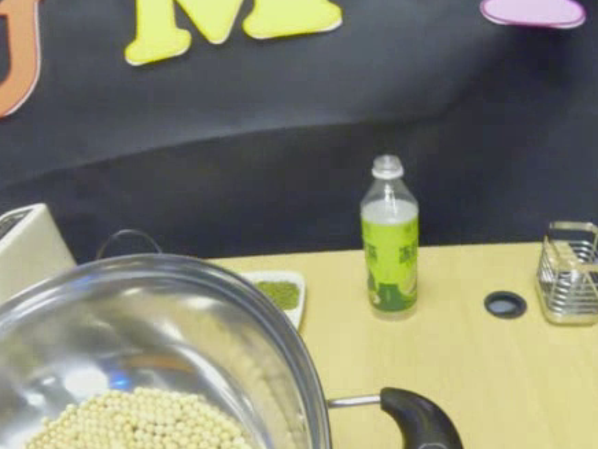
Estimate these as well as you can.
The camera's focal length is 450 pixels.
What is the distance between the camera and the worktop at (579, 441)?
About 301 mm
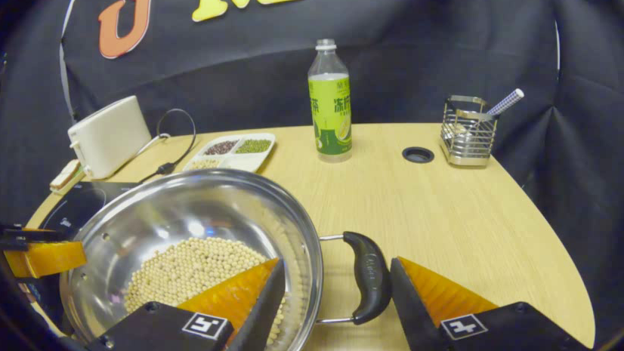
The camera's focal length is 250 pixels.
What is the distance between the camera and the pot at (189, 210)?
About 263 mm
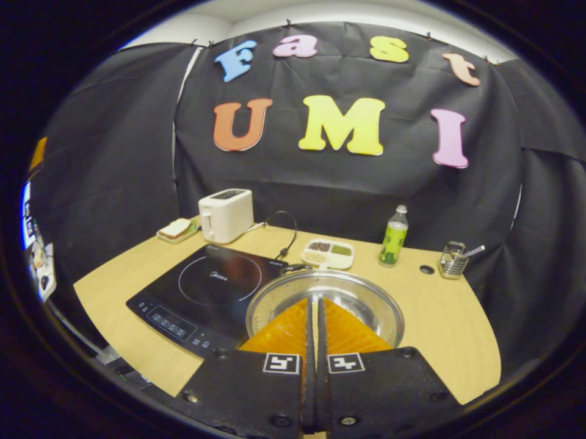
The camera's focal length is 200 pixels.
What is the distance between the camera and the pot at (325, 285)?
About 392 mm
